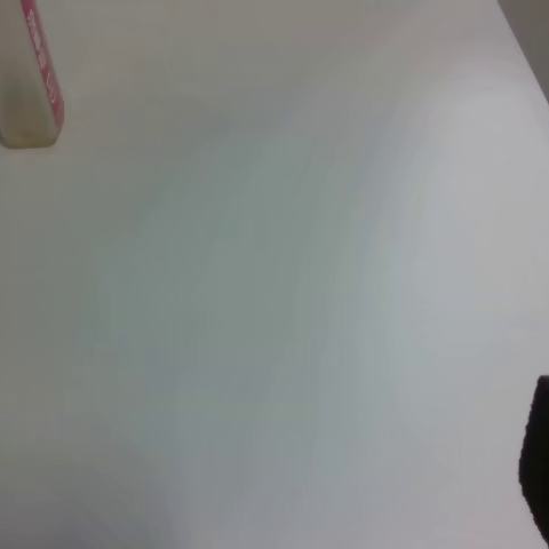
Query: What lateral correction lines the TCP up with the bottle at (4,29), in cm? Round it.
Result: left 13 cm
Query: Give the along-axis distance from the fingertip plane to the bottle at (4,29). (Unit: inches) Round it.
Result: about 14 in
